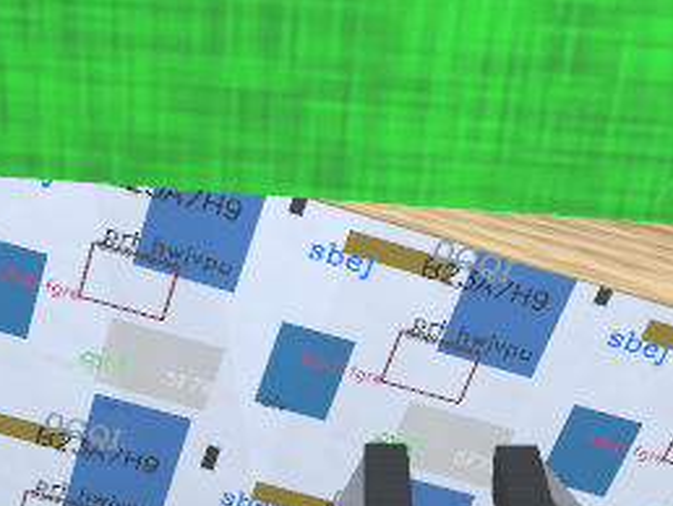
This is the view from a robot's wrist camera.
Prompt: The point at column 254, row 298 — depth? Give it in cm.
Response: 132.3

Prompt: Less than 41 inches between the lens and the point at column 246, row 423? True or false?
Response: false

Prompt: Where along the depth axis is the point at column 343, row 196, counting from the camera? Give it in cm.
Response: 32.4

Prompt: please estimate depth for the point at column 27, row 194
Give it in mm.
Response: 1259

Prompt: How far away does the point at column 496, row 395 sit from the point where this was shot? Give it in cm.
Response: 138.6

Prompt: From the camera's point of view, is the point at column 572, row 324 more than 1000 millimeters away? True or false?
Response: true

